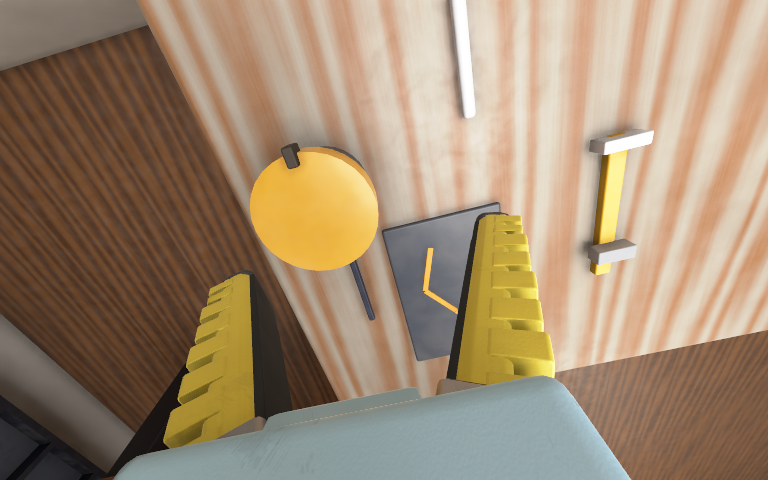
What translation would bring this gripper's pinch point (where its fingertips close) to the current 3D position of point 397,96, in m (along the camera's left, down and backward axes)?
(-0.023, -0.172, -0.167)

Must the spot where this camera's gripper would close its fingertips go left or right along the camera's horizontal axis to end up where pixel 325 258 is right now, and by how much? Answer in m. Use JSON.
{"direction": "left", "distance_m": 0.051}

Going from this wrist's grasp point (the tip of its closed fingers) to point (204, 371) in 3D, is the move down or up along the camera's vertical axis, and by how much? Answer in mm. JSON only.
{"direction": "down", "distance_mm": 24}

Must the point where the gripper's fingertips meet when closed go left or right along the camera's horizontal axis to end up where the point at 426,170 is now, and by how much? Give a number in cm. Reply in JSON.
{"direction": "right", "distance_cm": 6.0}

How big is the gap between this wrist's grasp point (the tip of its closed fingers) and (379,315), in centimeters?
32.2

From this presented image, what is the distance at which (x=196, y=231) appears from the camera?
1159 millimetres

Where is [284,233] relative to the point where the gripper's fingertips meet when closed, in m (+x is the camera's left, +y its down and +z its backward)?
(0.088, -0.020, -0.127)

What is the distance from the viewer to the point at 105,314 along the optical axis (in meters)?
1.324

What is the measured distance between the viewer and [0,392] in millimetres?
1238

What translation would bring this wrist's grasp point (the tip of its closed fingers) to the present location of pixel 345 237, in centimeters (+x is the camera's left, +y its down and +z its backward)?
(3.0, -1.6, -13.2)

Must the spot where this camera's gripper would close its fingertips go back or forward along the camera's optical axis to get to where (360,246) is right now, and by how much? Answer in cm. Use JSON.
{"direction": "forward", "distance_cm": 13.9}

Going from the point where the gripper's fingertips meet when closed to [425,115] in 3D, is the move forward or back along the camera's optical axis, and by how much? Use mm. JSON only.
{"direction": "forward", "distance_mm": 177}

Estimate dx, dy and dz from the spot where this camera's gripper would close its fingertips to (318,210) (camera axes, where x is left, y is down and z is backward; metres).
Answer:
(0.053, -0.041, -0.119)

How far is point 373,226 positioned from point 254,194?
112mm

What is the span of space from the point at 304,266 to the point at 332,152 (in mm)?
117

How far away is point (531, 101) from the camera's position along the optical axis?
1.035ft

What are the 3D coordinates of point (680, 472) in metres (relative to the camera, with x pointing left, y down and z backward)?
(-2.432, 1.907, -2.283)

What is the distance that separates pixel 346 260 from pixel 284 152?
11.7cm

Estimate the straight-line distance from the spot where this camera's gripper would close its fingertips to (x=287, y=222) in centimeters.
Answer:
15.1

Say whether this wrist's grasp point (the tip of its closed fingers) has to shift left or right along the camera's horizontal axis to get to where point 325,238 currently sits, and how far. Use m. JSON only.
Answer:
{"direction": "left", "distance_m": 0.049}
